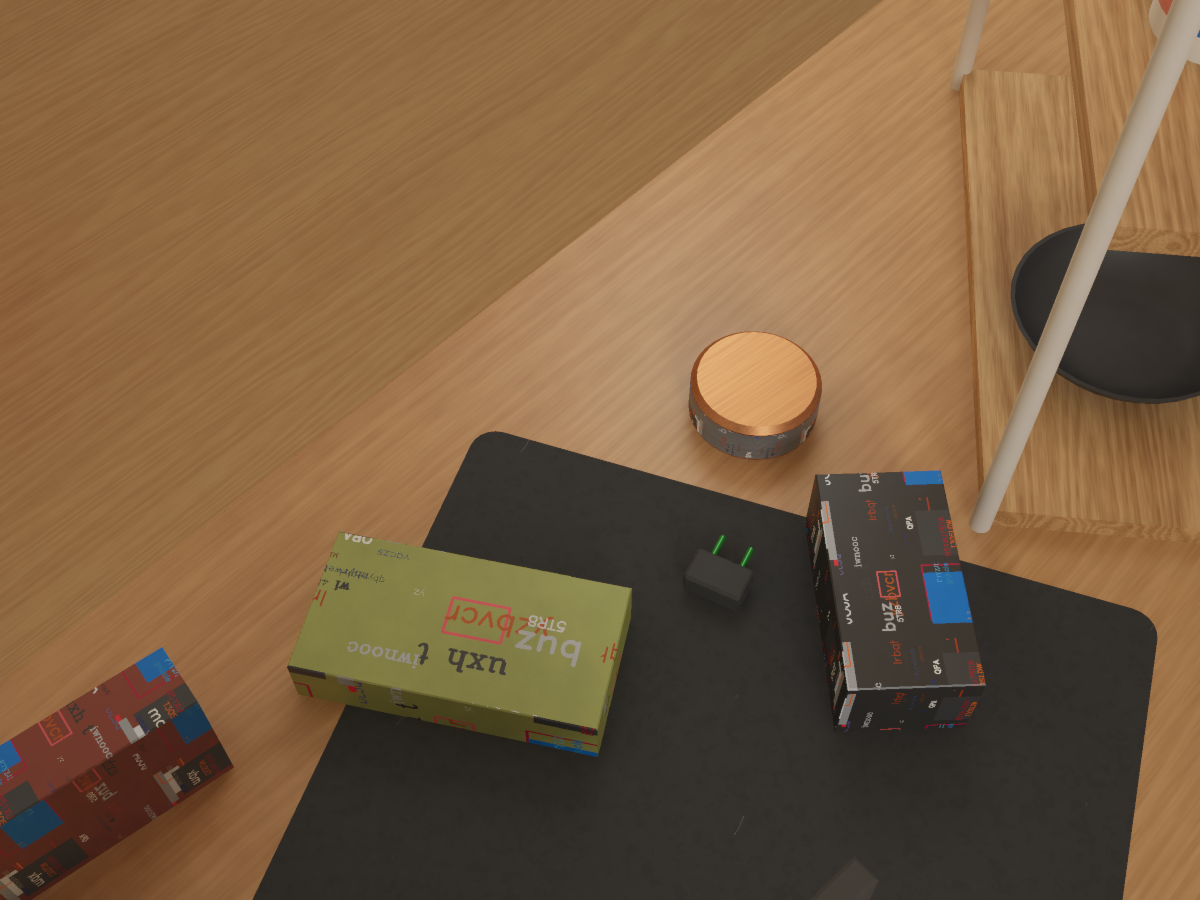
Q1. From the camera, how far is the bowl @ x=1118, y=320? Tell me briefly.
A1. I'd estimate 96.5 cm.

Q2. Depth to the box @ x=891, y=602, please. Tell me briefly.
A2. Roughly 80.2 cm.

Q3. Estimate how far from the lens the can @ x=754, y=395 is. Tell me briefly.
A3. Approximately 91.2 cm.

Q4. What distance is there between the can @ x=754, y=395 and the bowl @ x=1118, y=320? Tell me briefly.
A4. Just about 26.3 cm.

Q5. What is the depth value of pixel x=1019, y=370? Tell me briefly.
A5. Estimated at 94.7 cm.

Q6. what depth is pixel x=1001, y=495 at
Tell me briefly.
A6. 86.0 cm.

